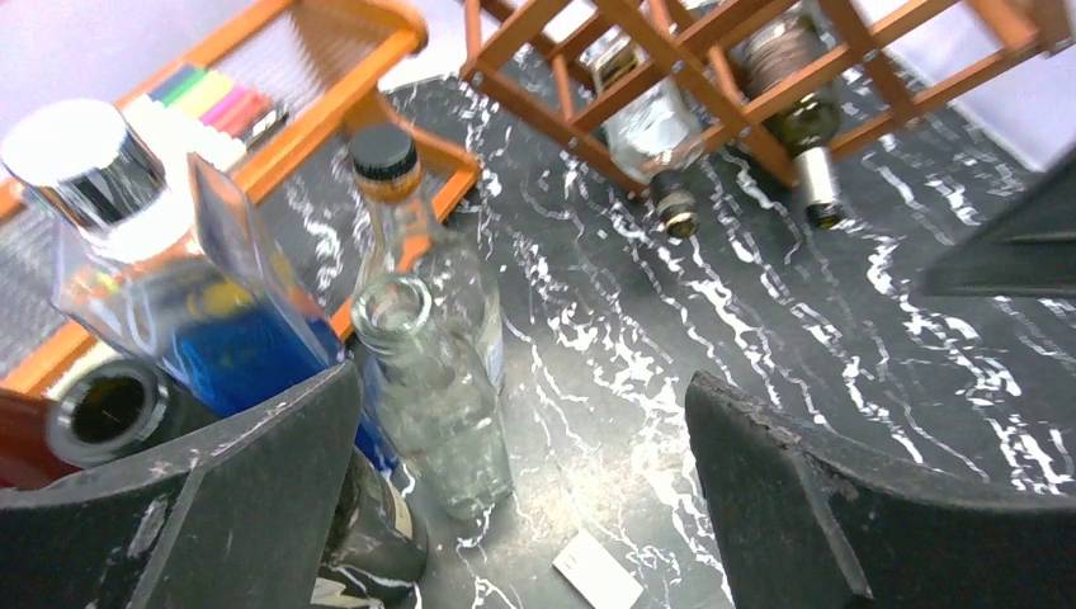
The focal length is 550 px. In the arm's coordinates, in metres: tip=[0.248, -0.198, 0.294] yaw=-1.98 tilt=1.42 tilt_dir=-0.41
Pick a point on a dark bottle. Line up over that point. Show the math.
Dark bottle: at (124, 409)
Spot straight below the gripper: (519, 538)
Error right in the picture ≈ -0.106 m
Error up in the picture ≈ -0.010 m, after correcting for the viewing angle (in raw pixels, the point is above the landing spot)
Picture right, in the arm's axes = (cos(yaw), sin(yaw)) = (cos(-1.98), sin(-1.98)) = (-0.398, -0.917)
Picture up, in the arm's axes = (-sin(yaw), cos(yaw)) = (0.917, -0.398)
Move = error right × picture right + error up × picture up = -0.106 × (-0.398, -0.917) + (-0.010) × (0.917, -0.398) = (0.033, 0.101) m
Goal = tip + move = (0.248, -0.198) + (0.033, 0.101) = (0.281, -0.097) m
Distance to move = √(0.033² + 0.101²) = 0.106 m
Lined up before moving (within 0.02 m)? 0.106 ≥ 0.02, so no
